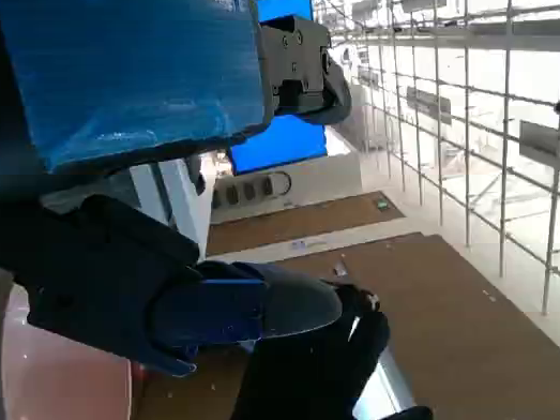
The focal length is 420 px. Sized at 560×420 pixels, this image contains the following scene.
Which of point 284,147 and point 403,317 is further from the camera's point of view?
point 403,317

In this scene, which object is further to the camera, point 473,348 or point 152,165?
point 473,348

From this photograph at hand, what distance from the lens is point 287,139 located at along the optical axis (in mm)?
1432

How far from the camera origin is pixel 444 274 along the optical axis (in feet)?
10.636

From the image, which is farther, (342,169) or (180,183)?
(342,169)

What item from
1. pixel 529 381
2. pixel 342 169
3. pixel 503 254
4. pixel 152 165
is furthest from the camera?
pixel 342 169

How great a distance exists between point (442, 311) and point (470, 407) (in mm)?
797

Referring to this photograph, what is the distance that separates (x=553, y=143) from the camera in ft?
9.153

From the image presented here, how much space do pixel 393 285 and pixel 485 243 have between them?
105.8 cm

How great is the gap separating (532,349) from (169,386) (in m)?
2.186

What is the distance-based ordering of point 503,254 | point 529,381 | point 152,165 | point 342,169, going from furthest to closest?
point 342,169 → point 503,254 → point 529,381 → point 152,165

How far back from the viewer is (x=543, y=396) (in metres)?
2.143

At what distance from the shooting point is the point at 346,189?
16.189ft

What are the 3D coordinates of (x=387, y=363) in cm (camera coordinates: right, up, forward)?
(64.1, -92.0, 251.1)

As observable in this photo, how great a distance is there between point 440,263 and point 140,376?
240.3cm

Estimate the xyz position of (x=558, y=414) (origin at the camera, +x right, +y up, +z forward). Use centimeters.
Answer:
(136.5, -100.1, 205.4)

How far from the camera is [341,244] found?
12.910ft

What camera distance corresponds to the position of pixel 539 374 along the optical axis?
7.472 feet

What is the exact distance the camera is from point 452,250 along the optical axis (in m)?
3.552

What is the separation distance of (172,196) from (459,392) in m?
1.927

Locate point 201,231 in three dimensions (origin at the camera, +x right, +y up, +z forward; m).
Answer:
(-0.245, -0.069, 1.318)

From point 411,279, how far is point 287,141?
2.212m

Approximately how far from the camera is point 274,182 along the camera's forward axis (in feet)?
16.175
